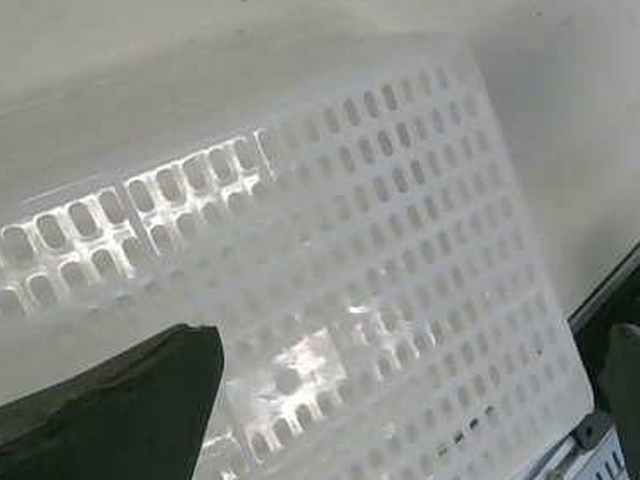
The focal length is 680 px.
Which lies at a shorter distance from the camera: the surface at x=268, y=406 or the surface at x=614, y=463?
a. the surface at x=614, y=463
b. the surface at x=268, y=406
b
Range to the surface at x=238, y=9?
a. 34.8 cm
b. 51.3 cm
c. 75.7 cm
a
What is the depth value of the surface at x=577, y=237?
a. 21.1 cm
b. 9.9 cm
c. 45.0 cm
d. 95.8 cm
c
Camera-to-surface at x=304, y=454 range?
a. 15.3 cm
b. 45.2 cm
c. 26.3 cm
d. 8.9 cm
c
Say the depth of the surface at x=261, y=225.
a. 14.1 cm
b. 25.9 cm
b
Range to the surface at x=445, y=211?
a. 14.9 cm
b. 29.2 cm
c. 7.6 cm
d. 57.4 cm
b
